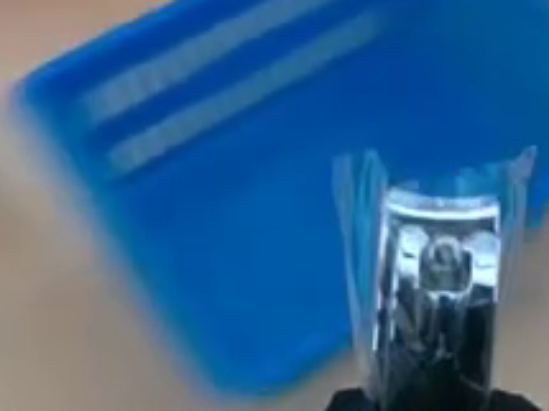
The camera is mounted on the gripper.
Seen from the camera, the slim silvery stick at pixel x=430, y=305 lies at a depth of 4 inches.
Of the two, the surface at x=409, y=29 and the surface at x=149, y=292, the farther is the surface at x=409, y=29.
The surface at x=307, y=49 appears at a camera distance of 11 inches.
From the lens, the surface at x=103, y=407 is about 10 inches away.
The estimated distance from the surface at x=105, y=126 to the slim silvery stick at pixel x=430, y=305 is 7 inches.
The camera sees the surface at x=312, y=287 at a depth of 10 inches.
The surface at x=192, y=248 lies at roughly 10 inches from the camera.
